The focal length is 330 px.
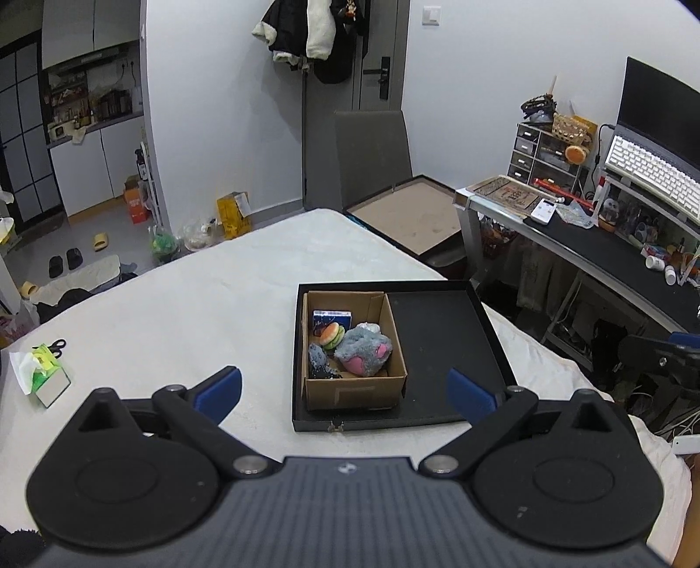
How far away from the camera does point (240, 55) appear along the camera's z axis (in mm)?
1311

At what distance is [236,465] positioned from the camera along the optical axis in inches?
2.32

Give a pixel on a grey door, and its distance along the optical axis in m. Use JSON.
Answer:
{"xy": [380, 57], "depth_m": 1.179}

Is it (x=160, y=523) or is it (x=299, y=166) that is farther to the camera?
(x=299, y=166)

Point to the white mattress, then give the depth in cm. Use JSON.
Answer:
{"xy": [197, 306], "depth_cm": 70.9}

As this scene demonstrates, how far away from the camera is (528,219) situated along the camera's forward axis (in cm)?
61.9

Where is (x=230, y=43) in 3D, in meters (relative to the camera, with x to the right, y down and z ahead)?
(-0.583, -1.266, 1.236)

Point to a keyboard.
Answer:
[652,174]

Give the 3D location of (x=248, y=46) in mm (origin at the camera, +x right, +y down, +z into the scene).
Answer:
(-506, -1284, 1299)

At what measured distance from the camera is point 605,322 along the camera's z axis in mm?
846

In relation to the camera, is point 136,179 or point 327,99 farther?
point 136,179

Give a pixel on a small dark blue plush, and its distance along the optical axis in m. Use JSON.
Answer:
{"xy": [316, 356], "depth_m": 0.548}

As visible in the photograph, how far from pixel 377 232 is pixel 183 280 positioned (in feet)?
1.87

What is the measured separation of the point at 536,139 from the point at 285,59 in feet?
3.77

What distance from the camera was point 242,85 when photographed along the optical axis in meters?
1.43

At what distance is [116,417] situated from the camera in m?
0.07

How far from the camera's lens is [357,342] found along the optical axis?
0.54 m

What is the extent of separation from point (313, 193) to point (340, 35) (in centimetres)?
103.1

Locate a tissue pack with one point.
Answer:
[44, 375]

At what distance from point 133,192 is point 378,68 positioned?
1768 millimetres

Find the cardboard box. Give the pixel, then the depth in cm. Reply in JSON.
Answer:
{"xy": [354, 388], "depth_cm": 46.6}

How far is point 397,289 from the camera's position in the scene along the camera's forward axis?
744 millimetres

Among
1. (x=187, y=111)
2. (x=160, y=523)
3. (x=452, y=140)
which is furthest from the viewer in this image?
(x=187, y=111)
